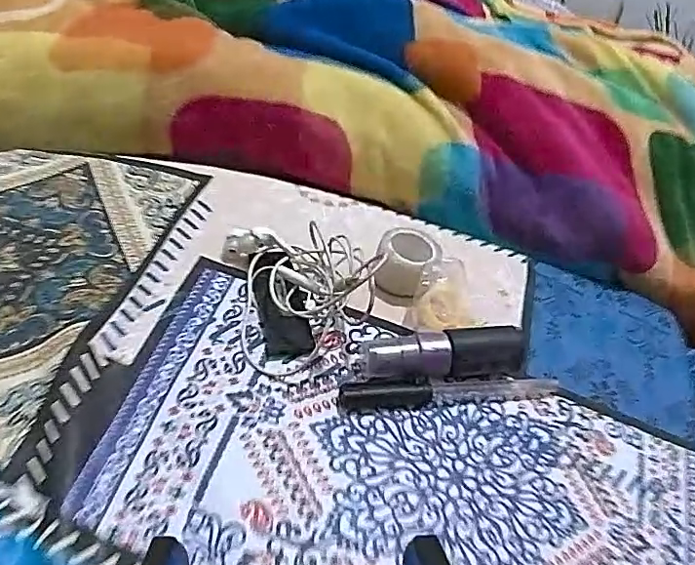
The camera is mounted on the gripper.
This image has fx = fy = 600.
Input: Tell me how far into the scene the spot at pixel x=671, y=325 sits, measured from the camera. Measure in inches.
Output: roughly 15.8 inches
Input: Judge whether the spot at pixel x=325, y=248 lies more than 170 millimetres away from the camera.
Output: yep
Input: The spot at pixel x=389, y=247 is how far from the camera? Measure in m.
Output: roughly 0.344 metres
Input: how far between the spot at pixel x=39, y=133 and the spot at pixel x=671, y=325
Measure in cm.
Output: roughly 50.7 centimetres
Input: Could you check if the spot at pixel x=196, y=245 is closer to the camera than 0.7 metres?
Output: yep
